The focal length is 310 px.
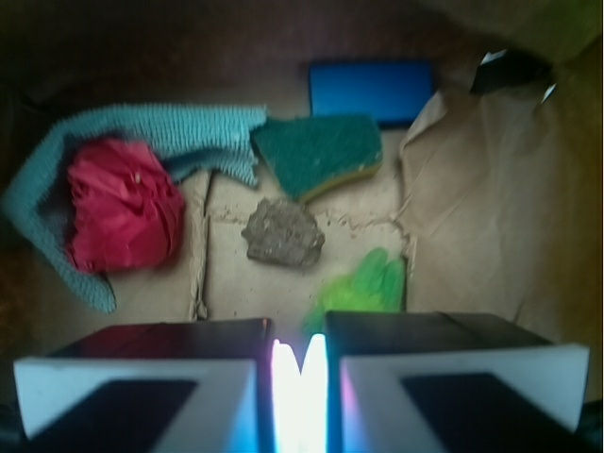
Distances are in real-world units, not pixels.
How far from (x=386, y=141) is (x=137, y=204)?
135 mm

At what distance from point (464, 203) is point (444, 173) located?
20 millimetres

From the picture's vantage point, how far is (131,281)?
0.163m

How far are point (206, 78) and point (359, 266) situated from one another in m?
0.133

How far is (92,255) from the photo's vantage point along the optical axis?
0.405 ft

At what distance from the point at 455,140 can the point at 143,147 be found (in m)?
0.162

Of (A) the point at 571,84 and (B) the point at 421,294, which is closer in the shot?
(A) the point at 571,84

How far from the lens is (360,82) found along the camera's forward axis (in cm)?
16.4

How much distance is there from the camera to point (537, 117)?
15.2 cm

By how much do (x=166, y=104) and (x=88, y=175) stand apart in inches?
2.67

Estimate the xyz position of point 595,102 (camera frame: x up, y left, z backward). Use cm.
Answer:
(5.1, -12.2, -10.7)

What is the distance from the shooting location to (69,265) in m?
0.141

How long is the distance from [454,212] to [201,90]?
0.516 ft

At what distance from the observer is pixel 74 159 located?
134mm

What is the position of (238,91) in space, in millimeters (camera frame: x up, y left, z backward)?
(79, 28, -175)

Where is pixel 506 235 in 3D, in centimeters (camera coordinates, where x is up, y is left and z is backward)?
(-0.3, -12.1, -16.6)

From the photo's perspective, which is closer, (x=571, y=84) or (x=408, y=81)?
(x=571, y=84)

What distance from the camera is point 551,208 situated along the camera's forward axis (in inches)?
5.95

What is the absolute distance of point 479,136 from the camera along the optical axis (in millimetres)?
171

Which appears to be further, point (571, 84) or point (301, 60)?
point (301, 60)

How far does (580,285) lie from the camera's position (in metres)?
0.136
